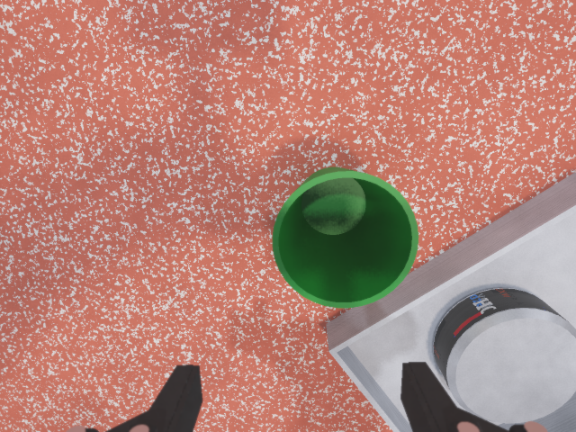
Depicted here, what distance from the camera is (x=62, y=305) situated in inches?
11.07

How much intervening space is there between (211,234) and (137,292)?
0.07 meters

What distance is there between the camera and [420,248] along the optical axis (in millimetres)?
257

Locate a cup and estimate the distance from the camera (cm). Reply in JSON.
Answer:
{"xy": [345, 238], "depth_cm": 24.4}

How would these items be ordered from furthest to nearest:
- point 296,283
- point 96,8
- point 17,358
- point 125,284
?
point 17,358
point 125,284
point 96,8
point 296,283

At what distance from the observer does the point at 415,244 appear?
17.6cm

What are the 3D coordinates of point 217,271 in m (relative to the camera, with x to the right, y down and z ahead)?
(-0.050, 0.039, 0.268)

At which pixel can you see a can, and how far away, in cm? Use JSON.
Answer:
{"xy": [507, 355], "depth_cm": 23.4}

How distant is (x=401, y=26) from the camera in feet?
0.72

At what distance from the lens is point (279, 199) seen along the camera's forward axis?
0.25 meters

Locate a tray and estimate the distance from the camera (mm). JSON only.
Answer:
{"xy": [418, 327], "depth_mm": 270}

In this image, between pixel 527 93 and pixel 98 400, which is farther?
pixel 98 400

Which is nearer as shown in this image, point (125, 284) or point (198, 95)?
point (198, 95)

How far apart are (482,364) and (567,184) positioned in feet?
0.40

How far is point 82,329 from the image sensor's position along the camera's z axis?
11.27 inches

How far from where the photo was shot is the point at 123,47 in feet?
0.75

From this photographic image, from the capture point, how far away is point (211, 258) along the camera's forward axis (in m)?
0.27

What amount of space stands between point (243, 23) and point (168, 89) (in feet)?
0.20

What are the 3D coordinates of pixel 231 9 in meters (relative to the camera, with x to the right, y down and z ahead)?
(-0.033, -0.119, 0.221)

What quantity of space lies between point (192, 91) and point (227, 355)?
190mm
